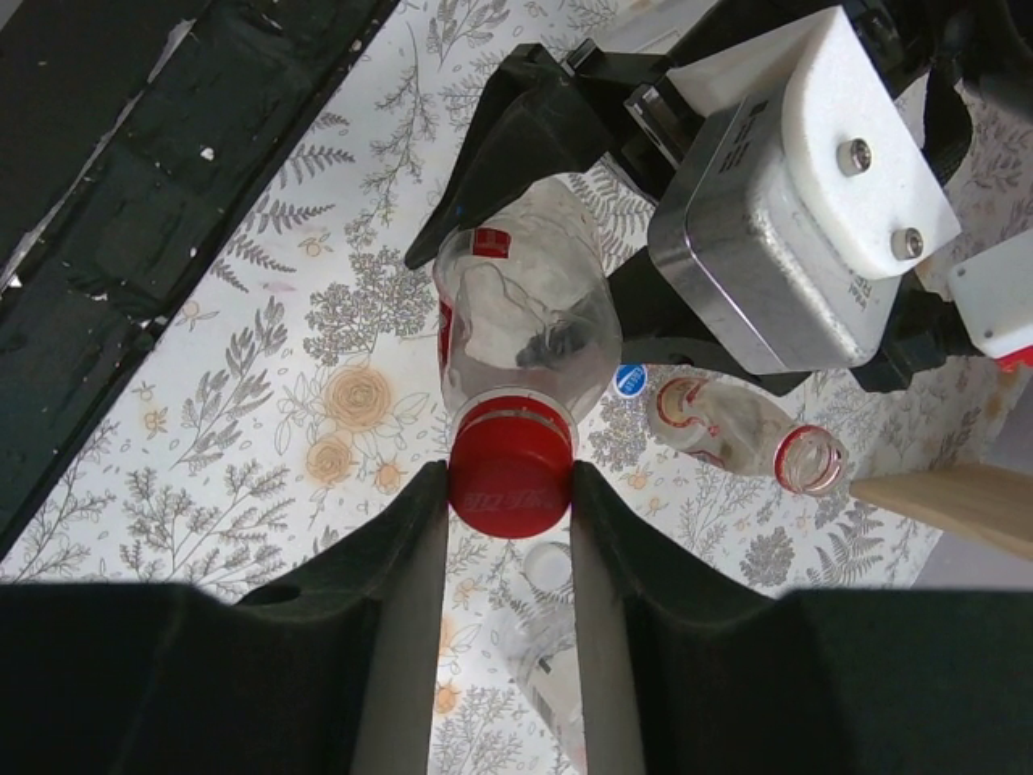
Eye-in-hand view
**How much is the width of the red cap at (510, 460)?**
around 0.027 m

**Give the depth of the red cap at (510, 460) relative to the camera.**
around 0.136 m

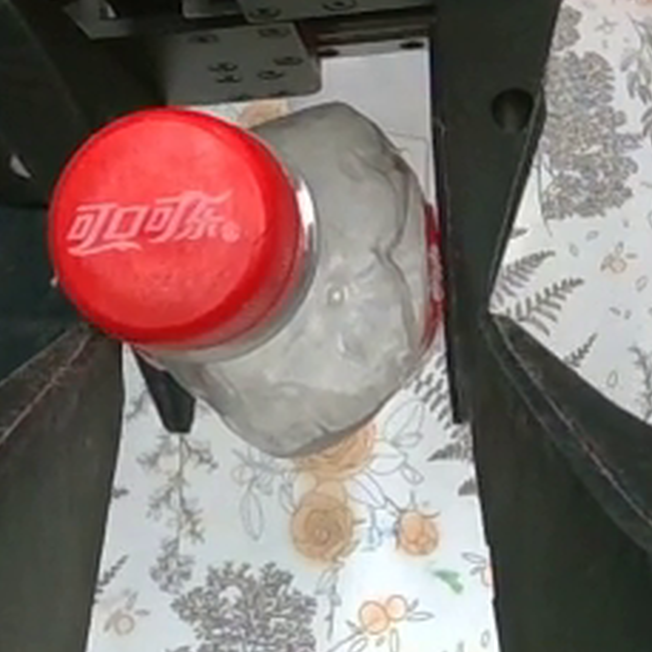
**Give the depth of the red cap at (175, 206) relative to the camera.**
around 0.129 m

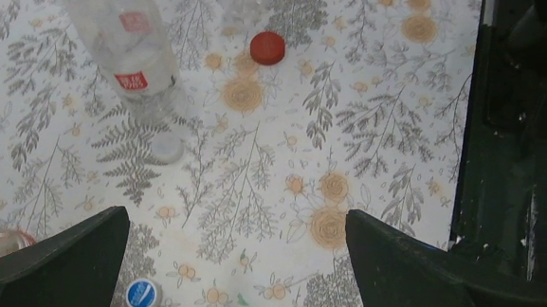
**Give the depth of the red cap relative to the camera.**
around 0.418 m

